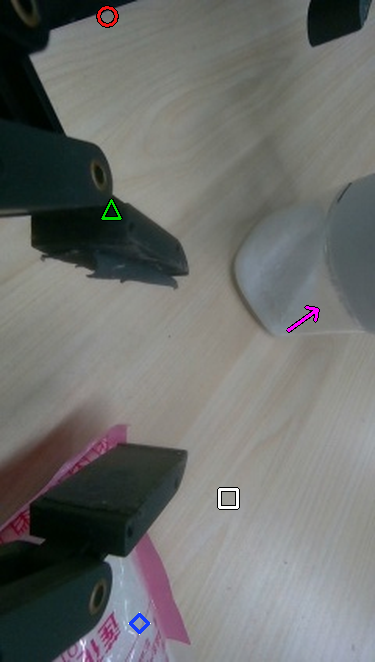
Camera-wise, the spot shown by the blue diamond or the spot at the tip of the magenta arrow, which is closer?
The spot shown by the blue diamond is closest.
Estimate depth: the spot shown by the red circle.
0.171 m from the camera.
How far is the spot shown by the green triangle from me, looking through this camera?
I'd estimate 0.068 m.
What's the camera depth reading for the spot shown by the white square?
It's 0.207 m away.
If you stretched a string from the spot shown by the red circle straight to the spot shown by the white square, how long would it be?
Close to 0.272 m.
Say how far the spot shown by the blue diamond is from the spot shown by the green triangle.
It comes to 0.145 m.
